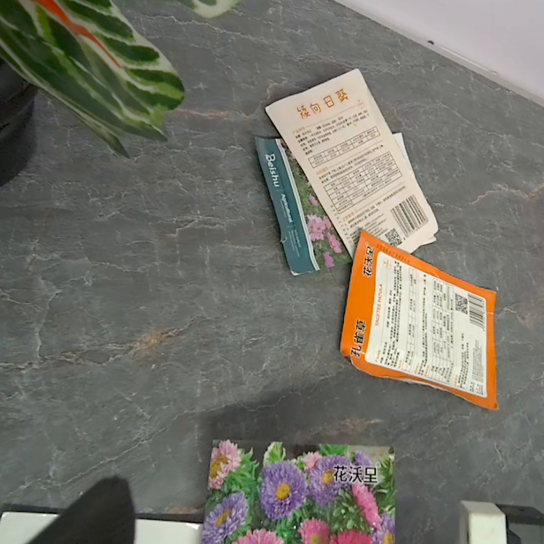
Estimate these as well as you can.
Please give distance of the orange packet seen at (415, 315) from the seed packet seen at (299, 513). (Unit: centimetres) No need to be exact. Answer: 20 cm
